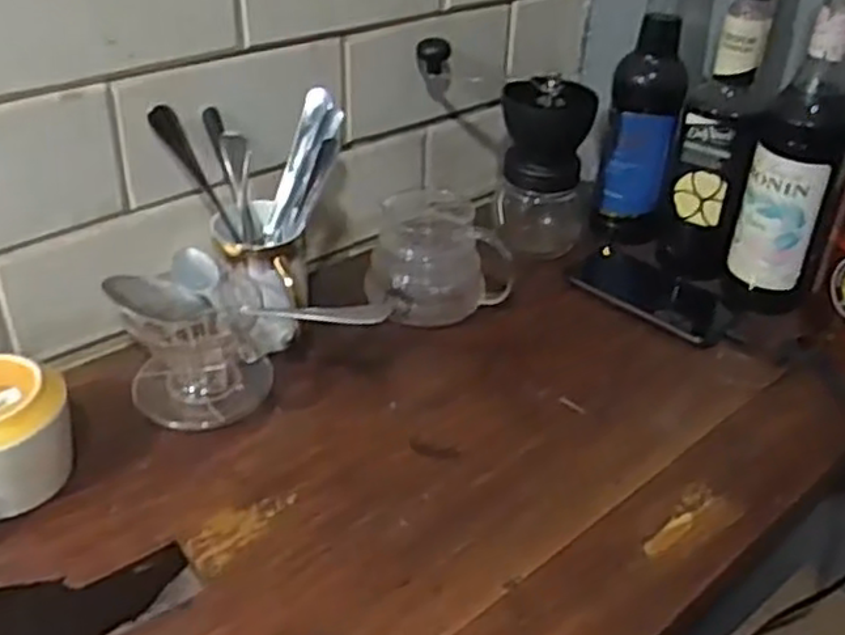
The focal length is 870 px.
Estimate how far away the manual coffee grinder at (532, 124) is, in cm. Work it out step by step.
Opposite edges: (443, 38), (552, 259)
Real span ≈ 23.6 cm
Apparent span = √((552 − 443)² + (259 − 38)²) = 246 px
Distance = focal length × real span ÷ apparent span = 870 × 23.6 ÷ 246 = 83.5 cm
